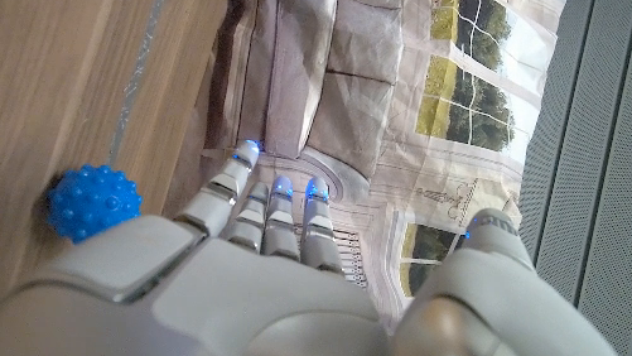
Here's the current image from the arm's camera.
> What's the depth to the ball in millimetres?
206mm
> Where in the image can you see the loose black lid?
I can't tell, because I don't see any loose black lid.
> point (611, 167) vs point (413, 154), which is further away
point (611, 167)
> From the camera's point of view, is point (563, 158) or point (77, 35) farther away?
point (563, 158)
